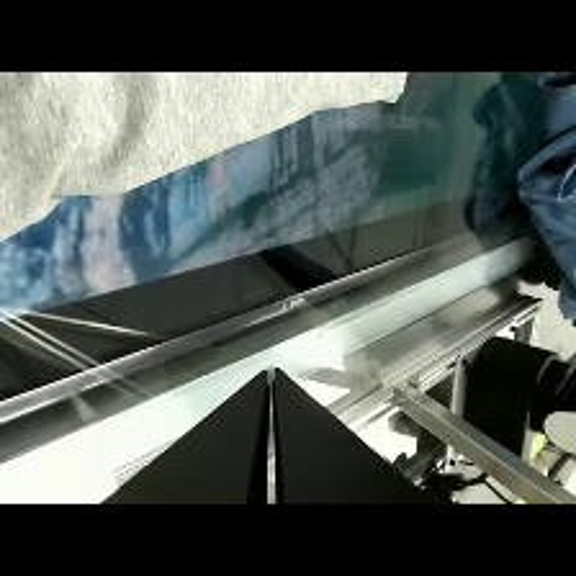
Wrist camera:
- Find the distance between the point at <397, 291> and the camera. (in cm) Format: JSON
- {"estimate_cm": 56.2}
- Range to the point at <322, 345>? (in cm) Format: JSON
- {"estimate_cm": 49.1}
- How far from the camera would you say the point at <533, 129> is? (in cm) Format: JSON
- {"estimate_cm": 71.8}
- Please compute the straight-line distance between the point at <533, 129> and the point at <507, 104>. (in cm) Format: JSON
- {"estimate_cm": 8.7}
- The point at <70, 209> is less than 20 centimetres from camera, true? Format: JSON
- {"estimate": false}
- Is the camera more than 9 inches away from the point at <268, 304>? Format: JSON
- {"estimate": true}
